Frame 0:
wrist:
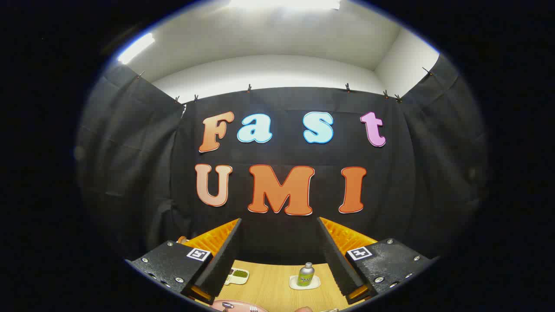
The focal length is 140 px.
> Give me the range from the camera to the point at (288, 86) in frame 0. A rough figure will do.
I'd say 90 cm.
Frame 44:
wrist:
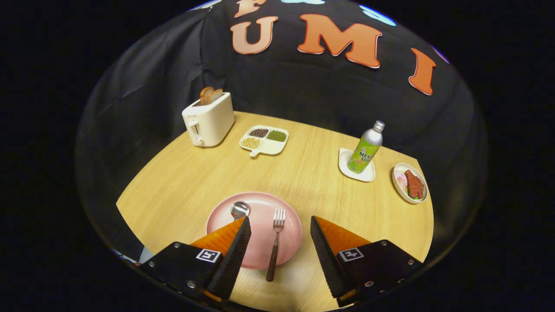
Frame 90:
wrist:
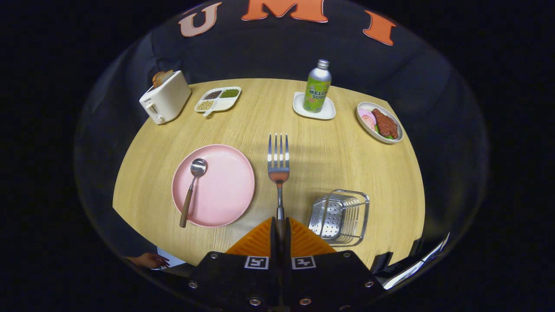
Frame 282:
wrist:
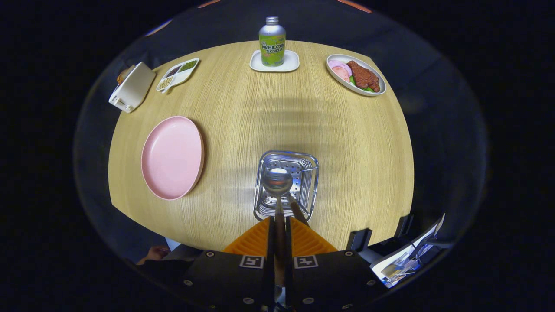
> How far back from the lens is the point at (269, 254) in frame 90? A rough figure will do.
The camera is 7 cm from the point at (269, 254) in frame 90.
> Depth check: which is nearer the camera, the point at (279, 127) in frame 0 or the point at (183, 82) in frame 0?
The point at (279, 127) in frame 0, it seems.
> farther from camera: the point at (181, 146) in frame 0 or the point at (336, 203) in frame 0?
The point at (181, 146) in frame 0 is deeper.
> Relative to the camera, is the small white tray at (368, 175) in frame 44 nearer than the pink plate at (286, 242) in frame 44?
No
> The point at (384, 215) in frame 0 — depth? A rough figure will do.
Estimated at 62 cm.
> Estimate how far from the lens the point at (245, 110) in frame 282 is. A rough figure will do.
It's 29 cm away.
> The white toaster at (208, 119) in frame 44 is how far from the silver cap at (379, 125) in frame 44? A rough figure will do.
It's about 49 cm.
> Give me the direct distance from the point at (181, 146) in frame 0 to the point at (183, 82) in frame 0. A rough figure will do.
Best guess: 101 cm.
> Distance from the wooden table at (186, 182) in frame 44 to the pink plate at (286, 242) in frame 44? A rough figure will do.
About 33 cm.
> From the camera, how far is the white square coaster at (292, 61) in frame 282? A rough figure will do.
Roughly 31 cm.
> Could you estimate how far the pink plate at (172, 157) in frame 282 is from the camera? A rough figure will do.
About 26 cm from the camera.
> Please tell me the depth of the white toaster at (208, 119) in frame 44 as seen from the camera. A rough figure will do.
Somewhere near 38 cm.
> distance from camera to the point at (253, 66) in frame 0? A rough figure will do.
Maybe 102 cm.
